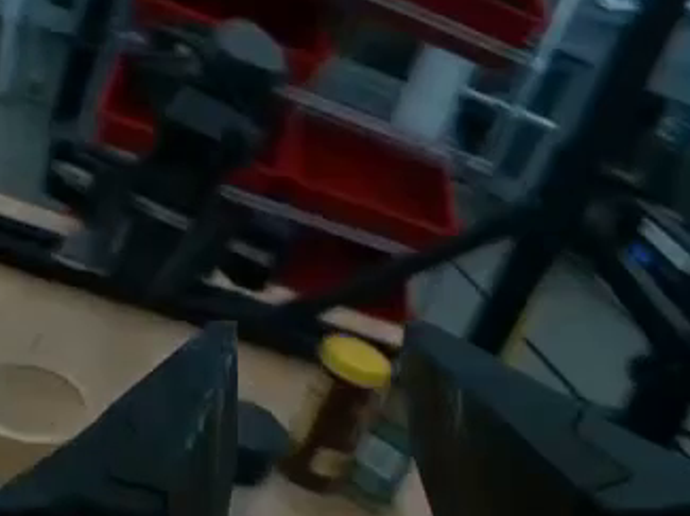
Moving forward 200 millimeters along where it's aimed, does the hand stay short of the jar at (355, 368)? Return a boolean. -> true
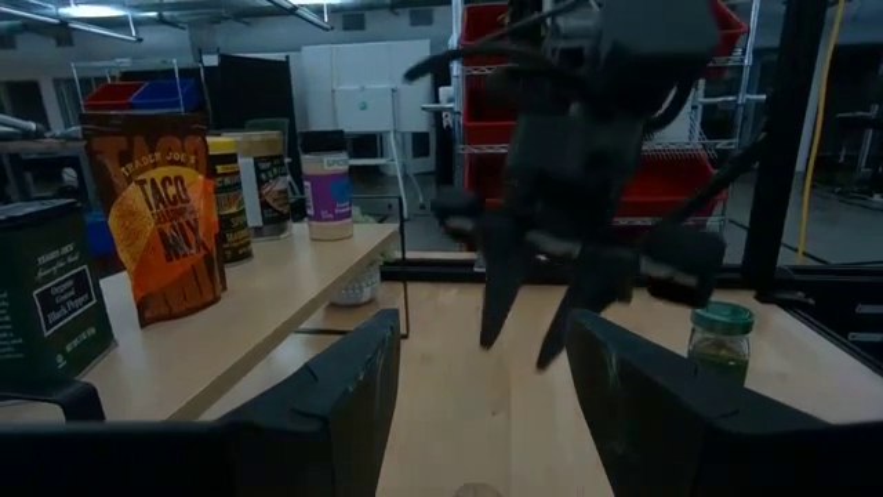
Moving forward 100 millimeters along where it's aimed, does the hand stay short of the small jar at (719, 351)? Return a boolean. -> true
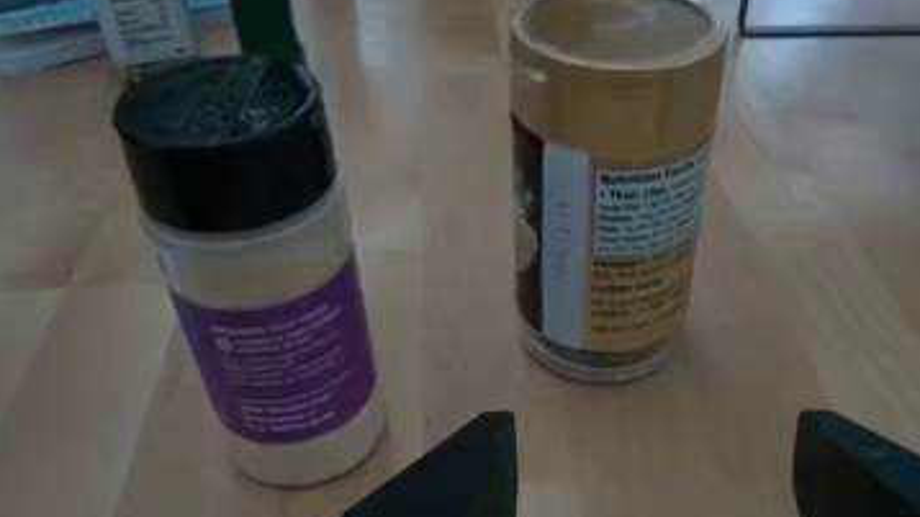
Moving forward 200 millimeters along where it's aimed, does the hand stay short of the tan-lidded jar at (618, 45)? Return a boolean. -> false
